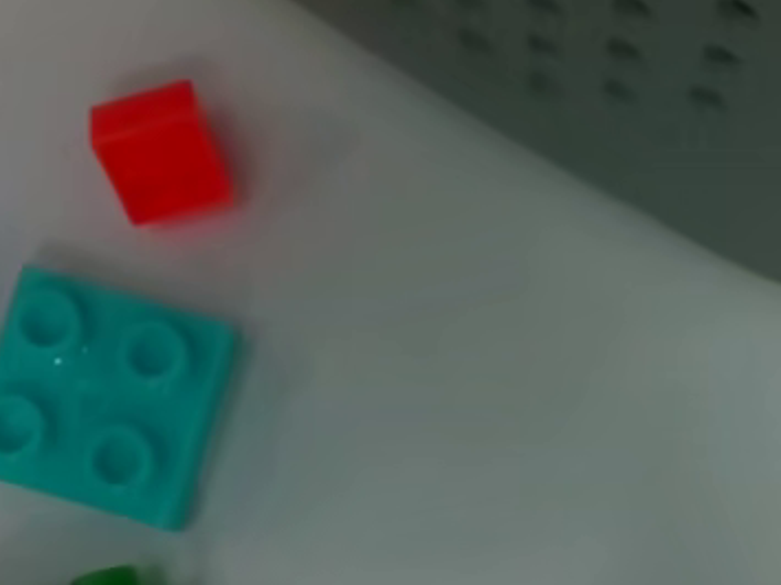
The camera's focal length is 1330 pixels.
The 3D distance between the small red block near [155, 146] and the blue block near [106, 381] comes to 35mm.
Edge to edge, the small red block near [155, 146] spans 16mm.
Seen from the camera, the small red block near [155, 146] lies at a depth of 193mm.
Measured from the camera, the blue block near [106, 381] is 191mm away.
